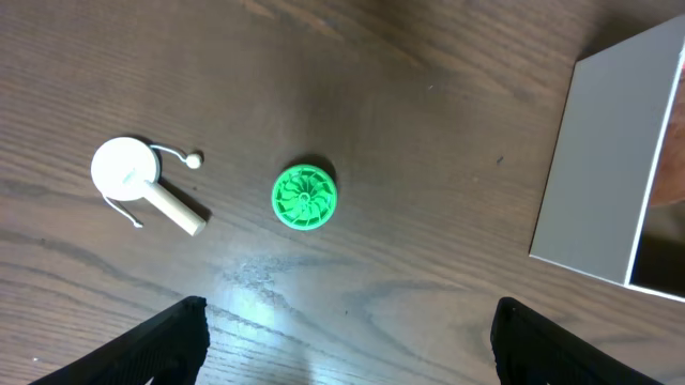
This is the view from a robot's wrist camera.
left or right from the fingertips to the wooden handle at (157, 196) - Left
the green round toy at (305, 193) offset from the gripper tips along pointing direction - 17.5 cm
Image up/down needed from the gripper axis for the box at (624, 83) - Up
the green round toy at (305, 193) side-to-side offset from the fingertips - Left 3.0 cm
fingertip-to-box at (624, 83) lateral offset - Right 21.3 cm
